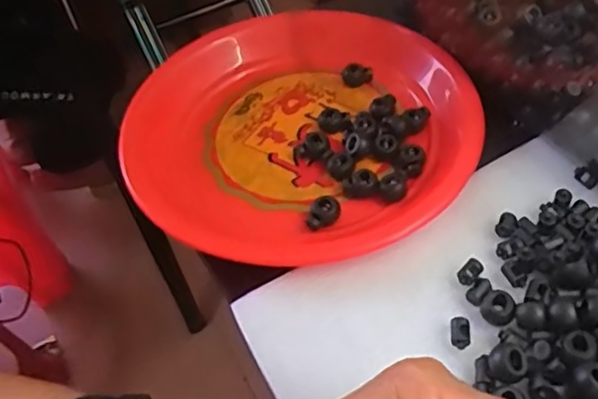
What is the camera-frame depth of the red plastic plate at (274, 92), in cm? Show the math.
Edges: (117, 144), (485, 144)
Real size parallel to the image plane ≈ 24.7 cm
Size in the image = 485 - 117 = 368 px
Focal length ≈ 600 px
Distance = focal length * real size / size in the image = 600 * 24.7 / 368 = 40.3 cm
